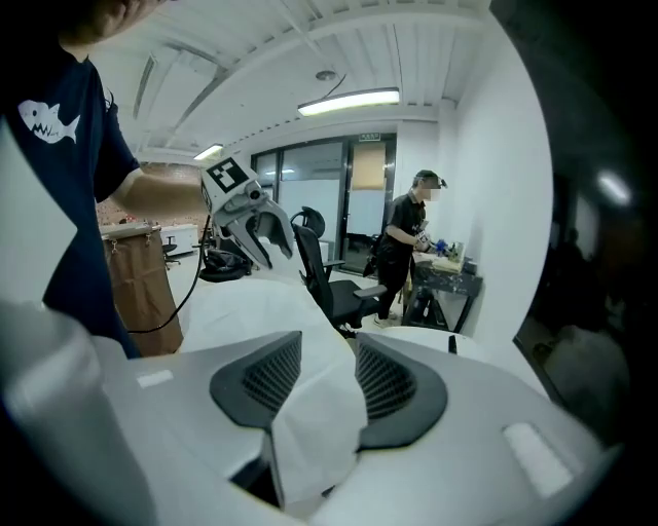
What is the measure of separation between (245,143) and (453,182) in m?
4.341

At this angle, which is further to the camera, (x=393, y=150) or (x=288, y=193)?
(x=288, y=193)

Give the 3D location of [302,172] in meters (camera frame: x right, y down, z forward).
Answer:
(-0.576, -1.794, 3.027)

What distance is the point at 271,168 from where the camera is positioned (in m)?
3.324

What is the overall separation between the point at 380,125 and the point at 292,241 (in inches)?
112.71

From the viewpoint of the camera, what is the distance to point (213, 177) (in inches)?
7.27

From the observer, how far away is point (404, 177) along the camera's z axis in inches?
79.47

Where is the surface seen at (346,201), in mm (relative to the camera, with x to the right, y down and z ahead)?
(320, -1025, 2803)

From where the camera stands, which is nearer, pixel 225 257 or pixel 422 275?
pixel 422 275

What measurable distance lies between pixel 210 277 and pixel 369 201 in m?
2.606

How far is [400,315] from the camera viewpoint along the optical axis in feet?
5.579

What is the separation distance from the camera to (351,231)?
9.548 ft

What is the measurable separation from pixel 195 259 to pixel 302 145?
3575mm

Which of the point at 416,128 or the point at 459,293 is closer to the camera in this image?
the point at 459,293

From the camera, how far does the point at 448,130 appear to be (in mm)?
1358

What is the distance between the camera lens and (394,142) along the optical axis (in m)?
2.181

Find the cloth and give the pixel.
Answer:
(315, 411)

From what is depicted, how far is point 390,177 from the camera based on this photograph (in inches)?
93.66
